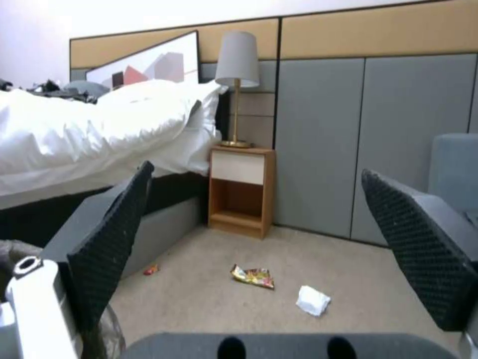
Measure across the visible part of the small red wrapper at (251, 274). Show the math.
Physical span ≈ 19.2 cm
Edge pixels: (231, 270), (272, 280)
Span in pixels = √((272 − 231)² + (280 − 270)²) = 42 px
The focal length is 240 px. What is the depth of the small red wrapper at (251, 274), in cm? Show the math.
Distance = focal length × physical span ÷ span in pixels = 240 × 19.2 ÷ 42 = 109.7 cm
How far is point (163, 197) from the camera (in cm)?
128.2
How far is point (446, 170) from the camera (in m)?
1.253
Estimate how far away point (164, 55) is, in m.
2.006
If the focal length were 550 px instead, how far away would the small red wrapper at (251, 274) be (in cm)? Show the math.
Distance = focal length × physical span ÷ span in pixels = 550 × 19.2 ÷ 42 = 251.4 cm
